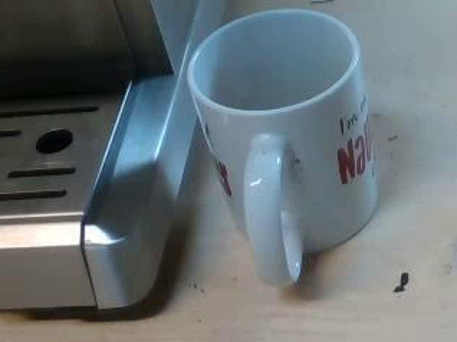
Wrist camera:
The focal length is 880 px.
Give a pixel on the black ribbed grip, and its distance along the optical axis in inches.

black ribbed grip not visible

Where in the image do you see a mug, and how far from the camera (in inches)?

(289, 144), 15.7 inches

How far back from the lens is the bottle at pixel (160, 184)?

bottle not visible

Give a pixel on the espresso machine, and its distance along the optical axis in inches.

(16, 15), 18.2 inches

